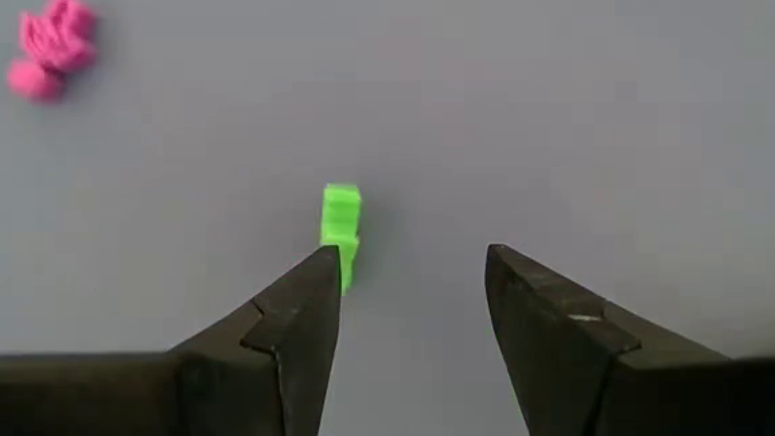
| gripper advance to level with the green trinket at (339, 214) (cm) | 2.6 |
| jaw alignment to the pink trinket at (50, 45) (cm; positive means right and down) | [-11.2, -5.2] |
| claw alignment to the green trinket at (339, 214) (cm; count right and down as positive) | [-2.2, -0.4] |
| the pink trinket at (50, 45) ahead of fingertips along the gripper's axis (cm) | 4.6 |
